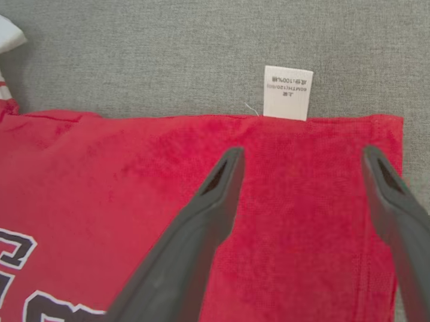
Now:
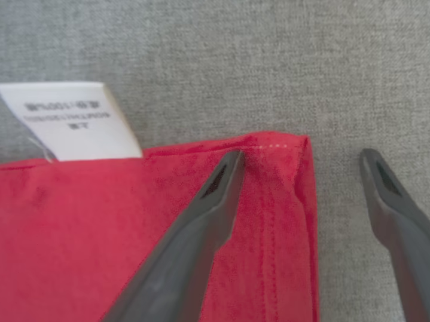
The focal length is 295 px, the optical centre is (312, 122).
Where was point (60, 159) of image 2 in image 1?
[263, 114]
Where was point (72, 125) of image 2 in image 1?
[284, 93]
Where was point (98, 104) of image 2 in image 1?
[305, 82]
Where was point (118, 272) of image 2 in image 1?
[276, 191]
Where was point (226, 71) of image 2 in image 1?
[354, 82]
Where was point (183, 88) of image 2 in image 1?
[329, 89]
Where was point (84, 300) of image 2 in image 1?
[250, 209]
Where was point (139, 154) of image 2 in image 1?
[304, 118]
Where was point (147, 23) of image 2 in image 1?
[313, 55]
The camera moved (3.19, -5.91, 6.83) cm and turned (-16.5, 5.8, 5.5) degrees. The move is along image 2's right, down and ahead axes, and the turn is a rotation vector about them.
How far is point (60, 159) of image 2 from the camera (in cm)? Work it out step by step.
In image 1: (263, 114)
Lens distortion: too large to triangulate
Estimated depth ~ 9.2 cm
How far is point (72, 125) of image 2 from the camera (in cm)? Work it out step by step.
In image 1: (284, 93)
Lens distortion: too large to triangulate
Estimated depth ~ 7.9 cm
